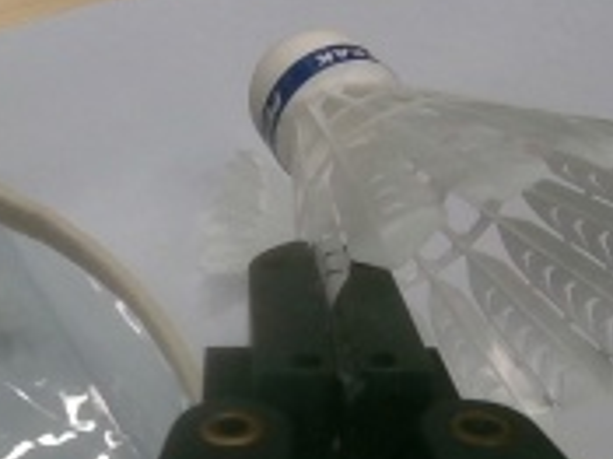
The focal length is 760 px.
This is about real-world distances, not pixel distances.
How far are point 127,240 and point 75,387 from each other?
79 millimetres

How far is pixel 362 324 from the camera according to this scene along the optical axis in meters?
0.09

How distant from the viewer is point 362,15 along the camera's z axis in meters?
0.50

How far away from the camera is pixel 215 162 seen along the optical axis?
0.41m

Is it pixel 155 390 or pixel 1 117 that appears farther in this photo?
pixel 1 117

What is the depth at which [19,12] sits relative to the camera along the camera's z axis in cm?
43.5

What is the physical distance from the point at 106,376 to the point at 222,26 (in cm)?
22.5

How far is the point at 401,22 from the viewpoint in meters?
0.51

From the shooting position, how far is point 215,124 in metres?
0.42

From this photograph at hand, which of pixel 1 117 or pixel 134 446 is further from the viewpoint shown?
pixel 1 117

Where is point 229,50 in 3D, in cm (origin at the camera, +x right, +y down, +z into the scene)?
(-4.6, -10.5, 44.9)

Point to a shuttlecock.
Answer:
(478, 201)

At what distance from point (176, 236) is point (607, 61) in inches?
13.84

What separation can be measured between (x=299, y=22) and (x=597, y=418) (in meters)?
0.29

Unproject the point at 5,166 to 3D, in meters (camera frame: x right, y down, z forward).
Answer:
(-0.150, -0.031, 0.368)

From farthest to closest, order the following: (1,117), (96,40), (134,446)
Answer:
(96,40), (1,117), (134,446)

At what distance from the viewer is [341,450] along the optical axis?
0.08 meters

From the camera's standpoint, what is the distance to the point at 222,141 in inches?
16.48
